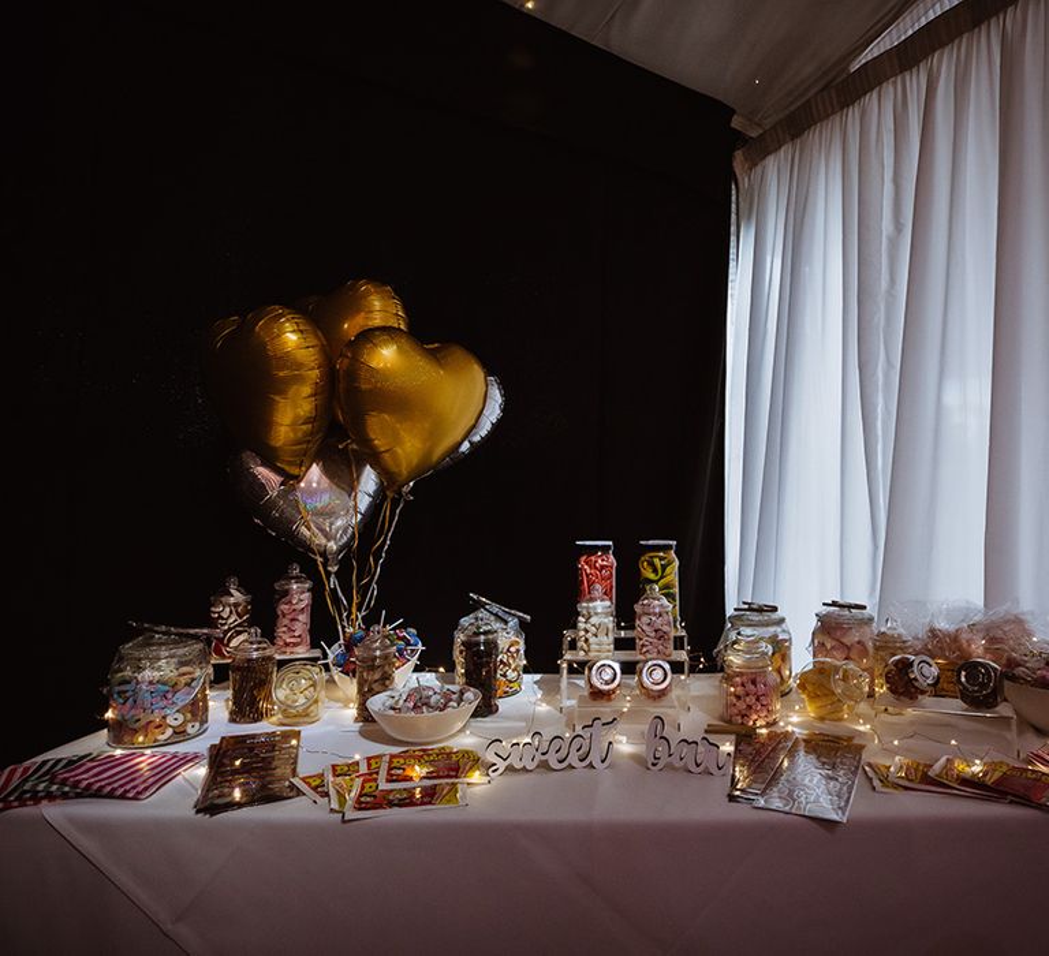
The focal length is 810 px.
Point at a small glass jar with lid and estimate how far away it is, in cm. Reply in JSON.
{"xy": [159, 689], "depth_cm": 170.1}
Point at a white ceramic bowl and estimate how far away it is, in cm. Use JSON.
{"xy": [421, 721], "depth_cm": 171.9}
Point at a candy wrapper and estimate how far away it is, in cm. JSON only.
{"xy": [399, 798], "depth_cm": 148.5}
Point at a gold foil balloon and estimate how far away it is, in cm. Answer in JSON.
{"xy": [272, 384], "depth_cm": 181.7}
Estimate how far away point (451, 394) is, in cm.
196.1
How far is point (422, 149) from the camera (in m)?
2.569
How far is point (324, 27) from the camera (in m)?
2.323
